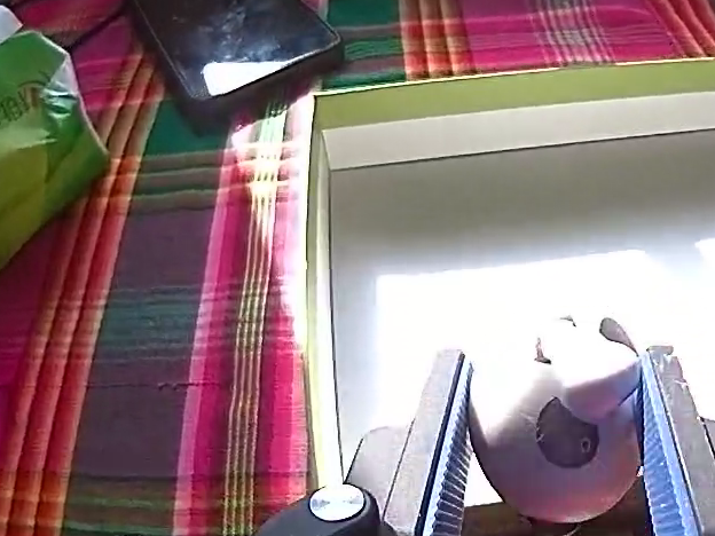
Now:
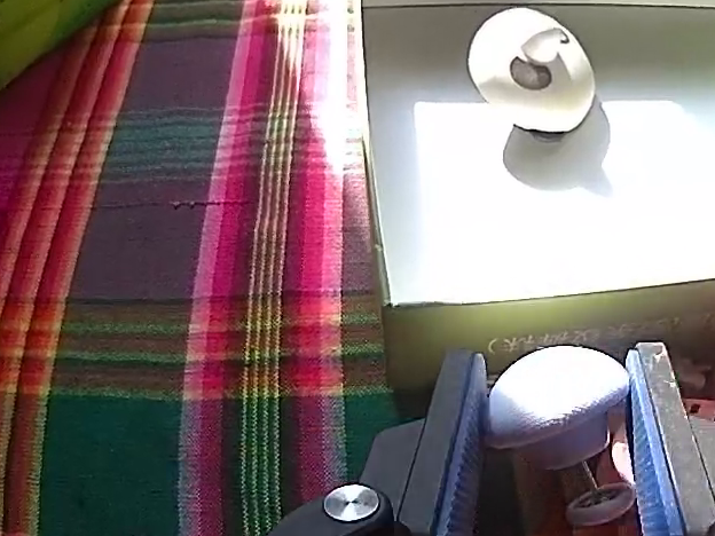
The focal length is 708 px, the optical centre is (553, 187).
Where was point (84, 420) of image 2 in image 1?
out of view
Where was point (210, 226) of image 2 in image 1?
[190, 407]
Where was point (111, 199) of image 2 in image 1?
[104, 379]
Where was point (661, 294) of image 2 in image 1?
hidden
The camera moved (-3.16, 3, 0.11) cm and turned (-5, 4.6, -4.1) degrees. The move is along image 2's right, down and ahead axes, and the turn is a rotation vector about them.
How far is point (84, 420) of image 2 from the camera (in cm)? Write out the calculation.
Match in image 1: out of view, so can't triangulate
Depth ~ 13.3 cm
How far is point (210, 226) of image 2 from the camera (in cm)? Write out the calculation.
Match in image 1: (190, 407)
Lens distortion: too large to triangulate
Depth ~ 17.4 cm
